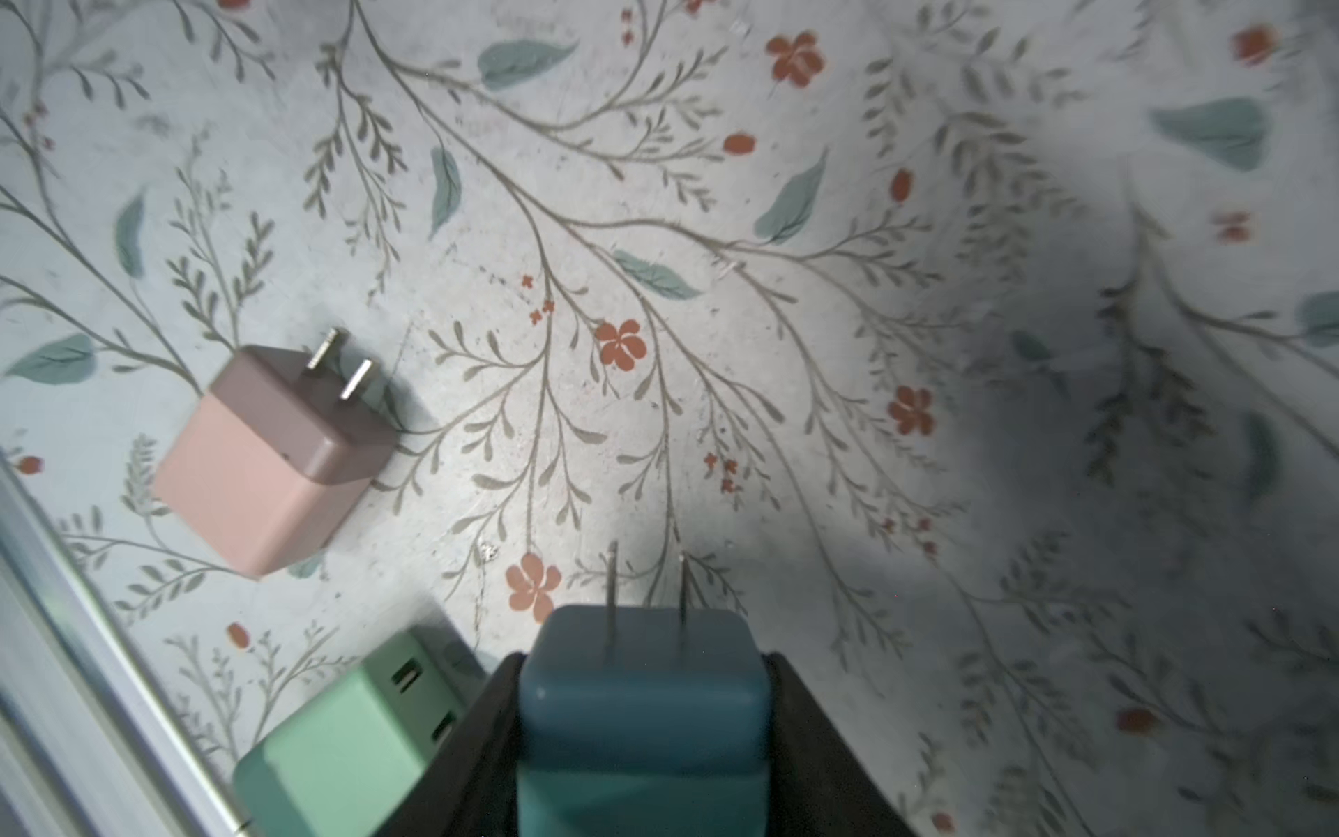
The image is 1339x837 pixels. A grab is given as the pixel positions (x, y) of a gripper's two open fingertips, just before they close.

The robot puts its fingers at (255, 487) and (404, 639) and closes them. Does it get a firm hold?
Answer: No

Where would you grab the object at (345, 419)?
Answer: [[228, 333], [410, 547]]

